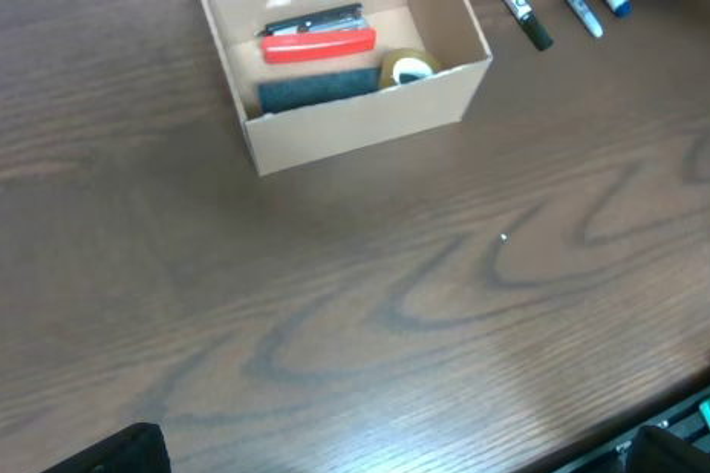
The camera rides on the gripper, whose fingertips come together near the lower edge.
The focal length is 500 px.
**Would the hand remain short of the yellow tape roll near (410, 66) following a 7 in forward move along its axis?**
yes

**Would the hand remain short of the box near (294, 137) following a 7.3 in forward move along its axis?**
yes

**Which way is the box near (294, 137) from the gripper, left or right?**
left

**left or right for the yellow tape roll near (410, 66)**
right

